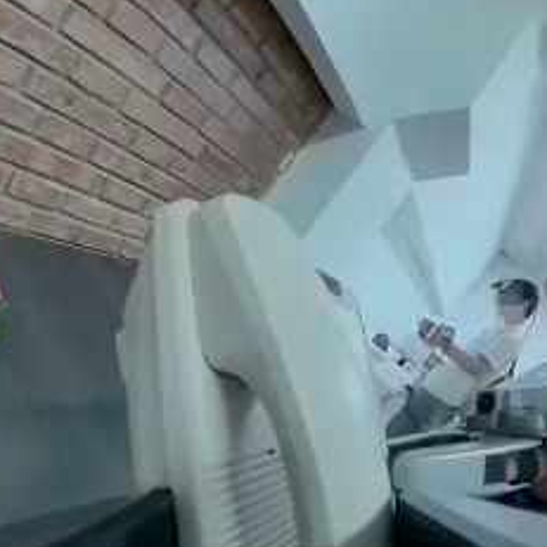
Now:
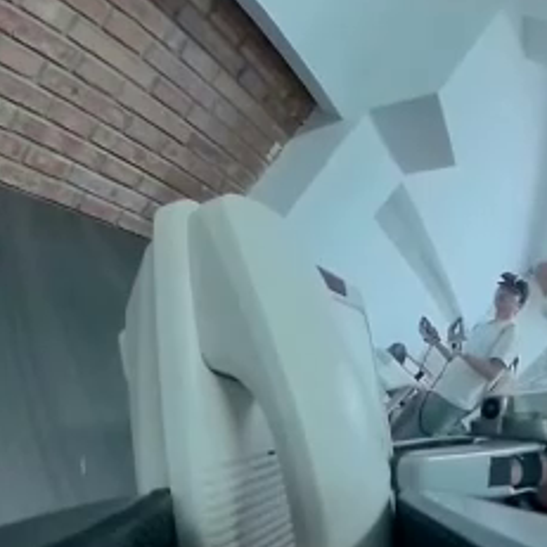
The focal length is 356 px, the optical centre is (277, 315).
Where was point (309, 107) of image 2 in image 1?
[324, 111]
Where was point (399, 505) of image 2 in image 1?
on the gripper
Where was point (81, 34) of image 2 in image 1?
[78, 28]
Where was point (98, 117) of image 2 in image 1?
[97, 132]
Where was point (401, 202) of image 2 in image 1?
[407, 208]
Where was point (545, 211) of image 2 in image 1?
[522, 198]
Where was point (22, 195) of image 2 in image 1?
[7, 233]
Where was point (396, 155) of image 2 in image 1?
[410, 163]
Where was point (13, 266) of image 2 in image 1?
[27, 357]
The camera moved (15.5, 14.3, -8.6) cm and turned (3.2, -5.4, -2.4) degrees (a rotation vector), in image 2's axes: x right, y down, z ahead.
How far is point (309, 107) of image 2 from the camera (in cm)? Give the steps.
Match in image 1: (324, 111)
Lens distortion: too large to triangulate
Estimated depth ≈ 108.4 cm
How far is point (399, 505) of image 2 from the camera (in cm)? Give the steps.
Match in image 1: it moves with the camera, so can't triangulate
Estimated depth ≈ 8.2 cm
